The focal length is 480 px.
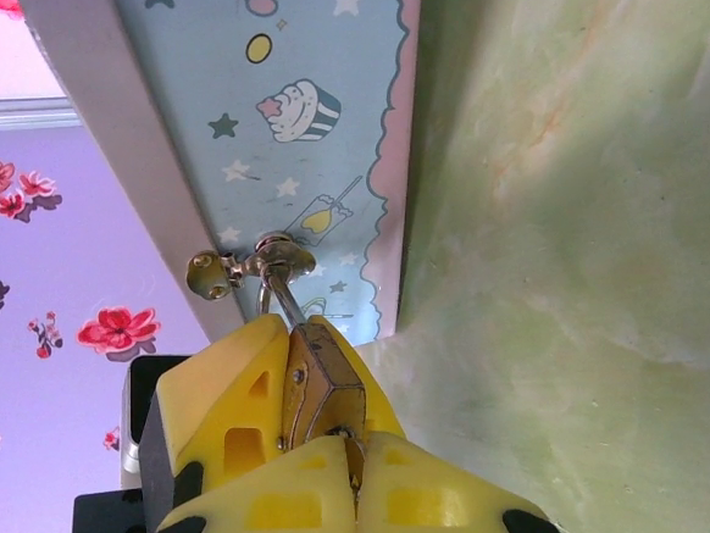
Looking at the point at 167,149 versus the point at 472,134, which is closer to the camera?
the point at 167,149

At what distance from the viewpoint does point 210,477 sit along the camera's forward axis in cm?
9.9

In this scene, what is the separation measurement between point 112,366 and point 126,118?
70.9 cm

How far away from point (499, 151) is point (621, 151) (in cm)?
3.9

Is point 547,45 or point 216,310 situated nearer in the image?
point 547,45

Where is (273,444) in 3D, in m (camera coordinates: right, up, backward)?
(-0.019, -0.041, -0.107)

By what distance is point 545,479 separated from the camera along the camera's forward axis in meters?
0.132

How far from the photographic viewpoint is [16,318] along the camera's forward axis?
0.694 meters

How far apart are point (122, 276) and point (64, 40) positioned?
0.735m

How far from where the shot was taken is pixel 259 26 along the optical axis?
99 millimetres

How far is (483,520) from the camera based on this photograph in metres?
0.061

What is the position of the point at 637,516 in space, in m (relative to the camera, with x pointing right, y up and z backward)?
(0.062, -0.055, -0.103)

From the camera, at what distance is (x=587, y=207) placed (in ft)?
0.344

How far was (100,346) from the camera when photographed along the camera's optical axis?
71.3 cm

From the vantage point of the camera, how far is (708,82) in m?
0.078

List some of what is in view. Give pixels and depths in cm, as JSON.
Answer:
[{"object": "brass padlock", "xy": [332, 377], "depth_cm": 9.5}, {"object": "key", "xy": [353, 455], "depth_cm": 8.1}]

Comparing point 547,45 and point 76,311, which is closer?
point 547,45

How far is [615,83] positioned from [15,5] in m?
0.765
